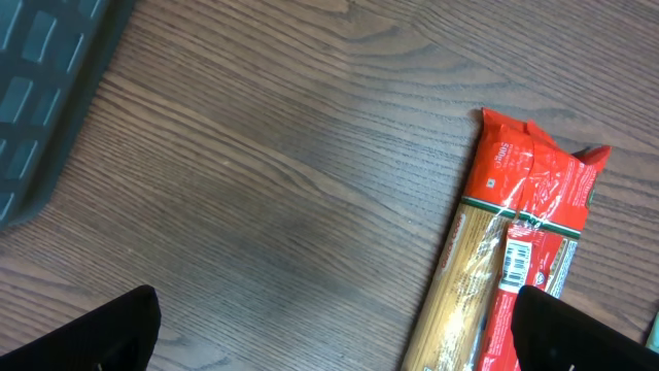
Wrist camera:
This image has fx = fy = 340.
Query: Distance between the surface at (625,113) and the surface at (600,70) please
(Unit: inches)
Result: About 1.5 in.
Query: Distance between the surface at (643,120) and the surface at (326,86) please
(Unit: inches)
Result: About 9.4 in.
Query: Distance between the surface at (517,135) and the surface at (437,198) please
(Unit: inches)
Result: About 2.7 in.
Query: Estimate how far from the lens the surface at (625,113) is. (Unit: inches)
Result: Approximately 9.8 in.
